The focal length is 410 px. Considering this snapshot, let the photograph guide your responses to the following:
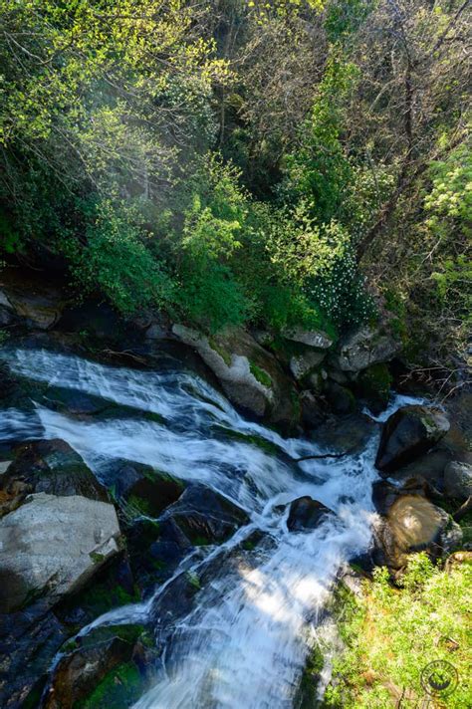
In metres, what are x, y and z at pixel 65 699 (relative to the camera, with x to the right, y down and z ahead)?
(-2.10, 4.24, 5.02)

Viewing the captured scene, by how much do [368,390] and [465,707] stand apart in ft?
34.5

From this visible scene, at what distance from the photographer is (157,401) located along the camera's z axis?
1038 cm

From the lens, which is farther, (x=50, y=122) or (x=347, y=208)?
(x=347, y=208)

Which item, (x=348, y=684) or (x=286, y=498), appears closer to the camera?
(x=348, y=684)

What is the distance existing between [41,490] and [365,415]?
1079cm

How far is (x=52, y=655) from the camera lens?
17.4 feet

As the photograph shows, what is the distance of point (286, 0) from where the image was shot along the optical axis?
1630 cm

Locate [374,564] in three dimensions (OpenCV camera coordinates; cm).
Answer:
(315, 475, 924)

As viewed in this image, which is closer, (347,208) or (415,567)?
(415,567)

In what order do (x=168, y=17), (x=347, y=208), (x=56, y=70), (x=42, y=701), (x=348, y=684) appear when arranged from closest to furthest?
1. (x=42, y=701)
2. (x=348, y=684)
3. (x=56, y=70)
4. (x=168, y=17)
5. (x=347, y=208)

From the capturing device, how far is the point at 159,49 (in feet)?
25.6

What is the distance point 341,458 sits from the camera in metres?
12.4

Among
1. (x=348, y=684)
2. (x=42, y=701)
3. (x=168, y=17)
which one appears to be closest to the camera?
(x=42, y=701)

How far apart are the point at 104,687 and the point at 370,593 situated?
16.6ft

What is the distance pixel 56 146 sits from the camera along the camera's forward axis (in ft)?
26.6

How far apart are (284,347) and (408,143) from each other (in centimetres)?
808

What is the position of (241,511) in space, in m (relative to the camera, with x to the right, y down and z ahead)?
(0.12, 3.48, 9.05)

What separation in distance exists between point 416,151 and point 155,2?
37.4 feet

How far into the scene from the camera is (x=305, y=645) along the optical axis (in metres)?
7.03

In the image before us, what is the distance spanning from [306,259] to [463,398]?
29.9 ft

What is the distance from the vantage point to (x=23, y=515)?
614 centimetres

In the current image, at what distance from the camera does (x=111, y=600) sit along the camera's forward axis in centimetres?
627
